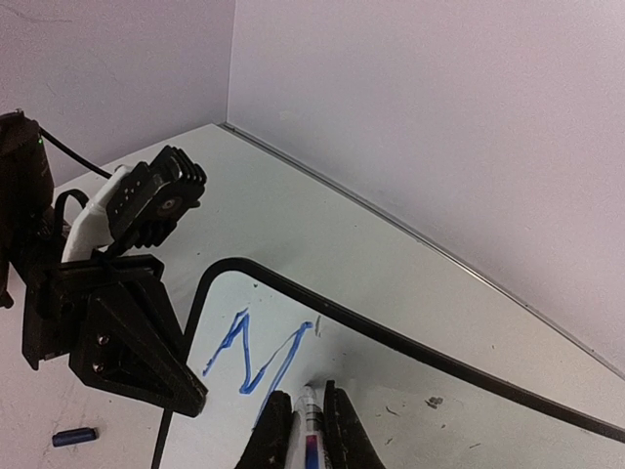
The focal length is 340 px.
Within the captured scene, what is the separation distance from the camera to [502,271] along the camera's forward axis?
0.453 meters

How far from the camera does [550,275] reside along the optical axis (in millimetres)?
401

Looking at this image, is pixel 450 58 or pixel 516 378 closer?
pixel 516 378

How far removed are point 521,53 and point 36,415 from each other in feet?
2.135

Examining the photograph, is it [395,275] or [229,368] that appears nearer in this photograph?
[229,368]

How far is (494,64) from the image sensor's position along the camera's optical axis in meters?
0.338

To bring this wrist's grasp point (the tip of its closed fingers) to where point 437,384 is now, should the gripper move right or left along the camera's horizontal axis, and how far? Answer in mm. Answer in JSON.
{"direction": "right", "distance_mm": 52}

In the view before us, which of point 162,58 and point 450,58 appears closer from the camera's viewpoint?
point 450,58

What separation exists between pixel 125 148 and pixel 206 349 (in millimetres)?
536

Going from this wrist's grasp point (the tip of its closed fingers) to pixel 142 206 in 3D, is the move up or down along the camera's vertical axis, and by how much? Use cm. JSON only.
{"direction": "up", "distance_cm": 6.5}

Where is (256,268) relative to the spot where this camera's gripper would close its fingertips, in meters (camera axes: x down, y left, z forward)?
(-0.037, 0.023, 0.048)

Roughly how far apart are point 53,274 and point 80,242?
0.087 feet

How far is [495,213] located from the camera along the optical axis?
16.79 inches

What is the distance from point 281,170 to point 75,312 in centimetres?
45.9

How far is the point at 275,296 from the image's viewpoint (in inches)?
5.47

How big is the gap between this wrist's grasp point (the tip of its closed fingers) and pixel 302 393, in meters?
0.047

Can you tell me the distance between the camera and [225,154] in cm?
58.0

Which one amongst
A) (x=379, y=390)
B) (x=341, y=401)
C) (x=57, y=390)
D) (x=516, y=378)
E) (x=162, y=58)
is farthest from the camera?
(x=162, y=58)

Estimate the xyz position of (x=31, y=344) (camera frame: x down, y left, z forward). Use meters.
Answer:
(0.060, 0.151, 0.136)

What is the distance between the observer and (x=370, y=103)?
1.583ft

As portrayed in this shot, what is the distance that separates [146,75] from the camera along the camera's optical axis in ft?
1.645

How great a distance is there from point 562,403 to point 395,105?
0.473 meters

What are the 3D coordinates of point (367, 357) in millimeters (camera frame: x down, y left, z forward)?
(49, -25, 128)

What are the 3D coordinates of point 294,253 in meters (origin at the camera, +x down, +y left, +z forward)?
(0.022, 0.014, 0.429)

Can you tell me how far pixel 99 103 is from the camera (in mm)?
457

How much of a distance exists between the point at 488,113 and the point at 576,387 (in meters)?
0.388

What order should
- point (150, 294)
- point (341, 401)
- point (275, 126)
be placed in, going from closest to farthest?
point (341, 401) → point (150, 294) → point (275, 126)
